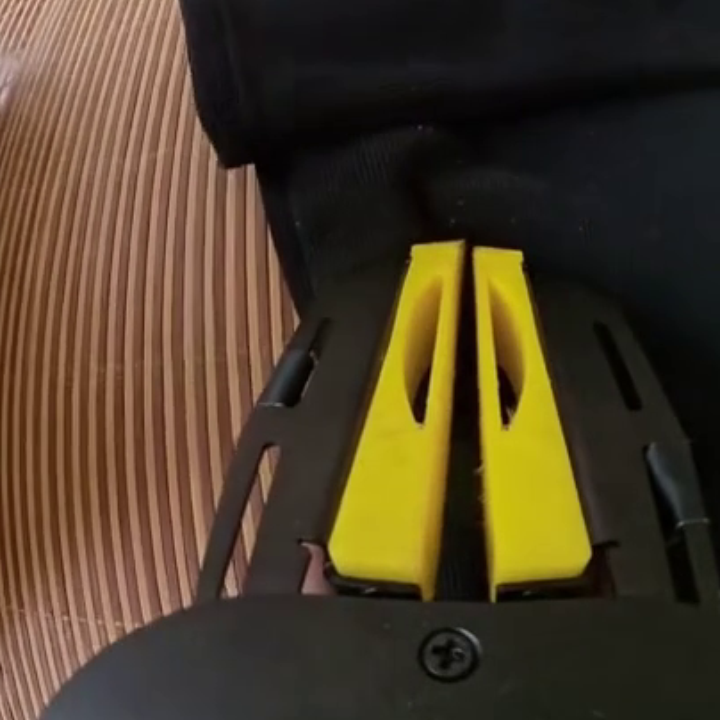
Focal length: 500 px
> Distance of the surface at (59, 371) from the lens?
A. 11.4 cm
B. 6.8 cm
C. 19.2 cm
C
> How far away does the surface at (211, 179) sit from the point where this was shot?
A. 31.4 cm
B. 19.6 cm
B
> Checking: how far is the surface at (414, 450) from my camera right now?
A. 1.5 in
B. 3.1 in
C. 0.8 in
B
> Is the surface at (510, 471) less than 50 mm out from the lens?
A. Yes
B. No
B
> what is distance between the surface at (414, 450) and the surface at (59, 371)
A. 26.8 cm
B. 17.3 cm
B
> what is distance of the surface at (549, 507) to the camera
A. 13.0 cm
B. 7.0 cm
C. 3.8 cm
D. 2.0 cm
B
